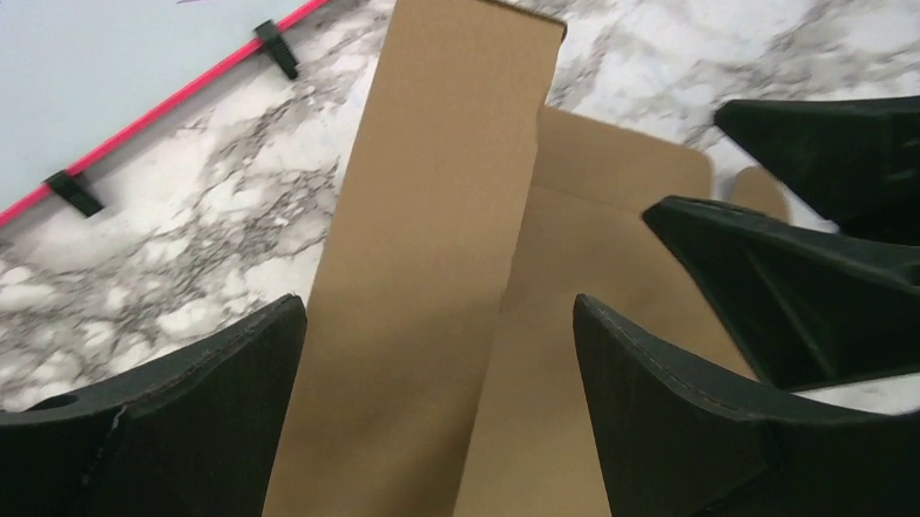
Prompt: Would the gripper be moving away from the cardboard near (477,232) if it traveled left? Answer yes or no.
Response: Yes

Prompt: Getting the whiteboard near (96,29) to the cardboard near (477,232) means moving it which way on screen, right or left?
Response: Right

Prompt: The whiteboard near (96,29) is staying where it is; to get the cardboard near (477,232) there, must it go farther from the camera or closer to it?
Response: Farther

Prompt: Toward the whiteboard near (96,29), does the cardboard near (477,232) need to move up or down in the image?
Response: Up

